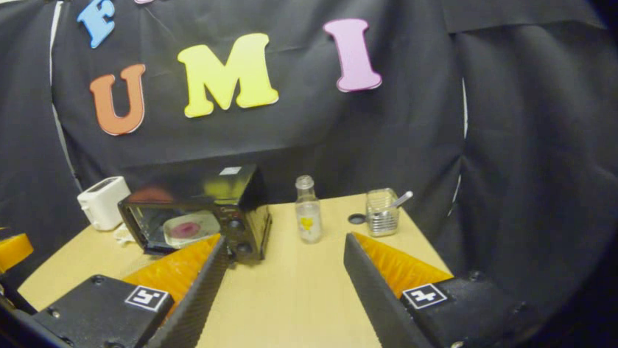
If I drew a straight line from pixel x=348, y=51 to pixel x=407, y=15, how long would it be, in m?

~0.340 meters

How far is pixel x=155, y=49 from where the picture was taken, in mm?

~619 millimeters

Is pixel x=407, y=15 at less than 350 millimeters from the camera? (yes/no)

no

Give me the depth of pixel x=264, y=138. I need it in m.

~0.798 meters

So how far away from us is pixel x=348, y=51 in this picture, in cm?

~70.0 centimeters

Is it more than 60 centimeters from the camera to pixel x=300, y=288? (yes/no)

no

